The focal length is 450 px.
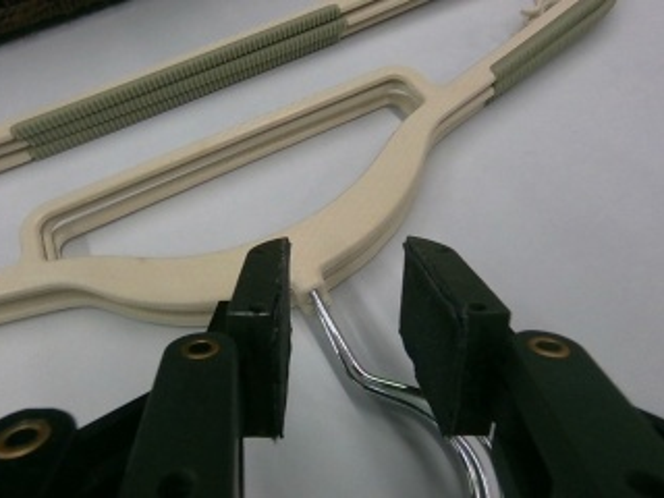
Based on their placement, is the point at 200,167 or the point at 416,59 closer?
the point at 200,167

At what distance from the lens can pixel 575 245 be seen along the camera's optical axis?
14.7 cm

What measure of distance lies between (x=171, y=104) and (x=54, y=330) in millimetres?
108

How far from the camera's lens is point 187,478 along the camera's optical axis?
0.05 meters

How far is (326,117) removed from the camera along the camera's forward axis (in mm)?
184

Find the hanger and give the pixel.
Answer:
[183,274]

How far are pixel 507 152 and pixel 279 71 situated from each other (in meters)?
0.11

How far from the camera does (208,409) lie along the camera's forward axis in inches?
2.26

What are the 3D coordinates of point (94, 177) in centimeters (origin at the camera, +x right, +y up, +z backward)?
(-9.6, 2.9, -17.7)

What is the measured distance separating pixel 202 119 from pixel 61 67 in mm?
90

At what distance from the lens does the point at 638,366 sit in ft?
0.41

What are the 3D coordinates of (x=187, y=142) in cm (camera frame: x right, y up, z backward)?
(-6.0, 4.5, -18.5)

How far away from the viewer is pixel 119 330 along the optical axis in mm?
138

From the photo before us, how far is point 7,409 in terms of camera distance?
12.6 centimetres

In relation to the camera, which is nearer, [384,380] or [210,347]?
[210,347]

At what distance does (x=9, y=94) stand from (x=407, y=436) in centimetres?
23.1

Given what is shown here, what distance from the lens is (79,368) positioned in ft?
0.43

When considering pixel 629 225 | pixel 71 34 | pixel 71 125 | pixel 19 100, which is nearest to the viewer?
pixel 629 225
